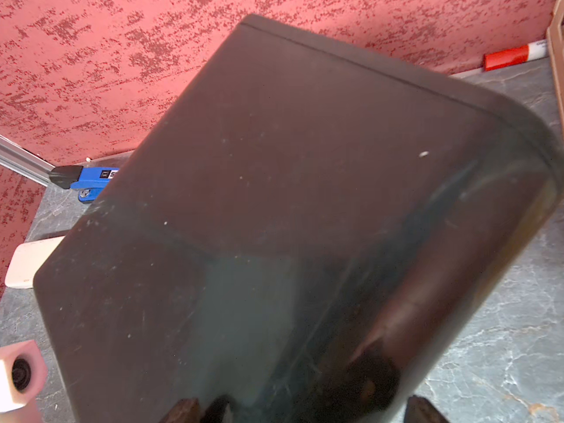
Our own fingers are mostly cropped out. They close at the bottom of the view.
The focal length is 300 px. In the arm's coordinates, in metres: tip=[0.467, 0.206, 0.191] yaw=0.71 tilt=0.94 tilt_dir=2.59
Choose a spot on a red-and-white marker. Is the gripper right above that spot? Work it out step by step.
Red-and-white marker: at (530, 52)
Spot straight below the gripper: (300, 417)
Error right in the image: about 0.176 m
Error up in the image: about 0.294 m
Image right, in the arm's axes = (cos(yaw), sin(yaw)) = (cos(0.71), sin(0.71)) = (0.758, 0.652)
Image up, in the arm's axes = (-sin(yaw), cos(yaw)) = (-0.652, 0.758)
Move = error right * image right + error up * image up = 0.176 * (0.758, 0.652) + 0.294 * (-0.652, 0.758) = (-0.058, 0.338) m
Target = tip + move = (0.467, 0.206) + (-0.058, 0.338) = (0.409, 0.544) m
Length of the move = sqrt((-0.058)^2 + 0.338^2) = 0.343 m
Lined up (within 0.02 m)? 0.343 >= 0.02, so no
